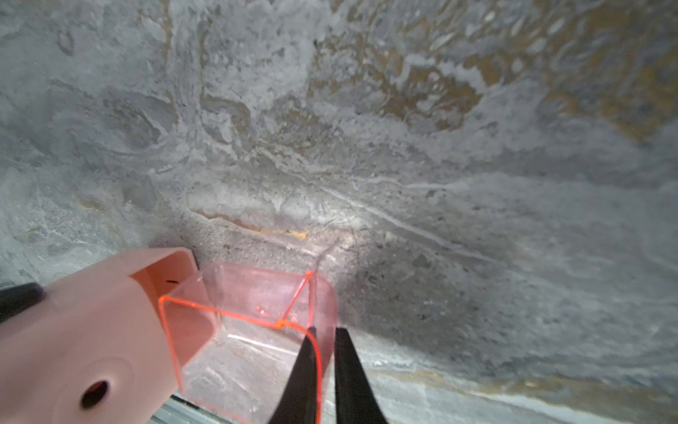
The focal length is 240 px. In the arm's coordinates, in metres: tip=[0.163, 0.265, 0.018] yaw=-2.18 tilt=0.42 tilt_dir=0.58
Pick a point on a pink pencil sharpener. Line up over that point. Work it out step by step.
Pink pencil sharpener: pixel (84, 331)
Where the gripper would land: (340, 322)
Offset right in the picture ≈ -0.076 m
Offset up in the picture ≈ 0.013 m (as if seen from straight overhead; perspective puts the point's pixel below the landing spot)
Picture right, in the arm's axes = (cos(yaw), sin(yaw)) = (cos(-2.18), sin(-2.18)) = (-0.572, -0.820)
Picture up, in the arm's axes = (-sin(yaw), cos(yaw)) = (0.820, -0.572)
Move = offset right × picture right + offset up × picture up = -0.076 × (-0.572, -0.820) + 0.013 × (0.820, -0.572) = (0.054, 0.055) m
New position = tip + move = (0.163, 0.265) + (0.054, 0.055) = (0.217, 0.320) m
Length of the move = √(0.054² + 0.055²) = 0.077 m
Lined up to begin with (within 0.02 m)? 0.077 ≥ 0.02, so no
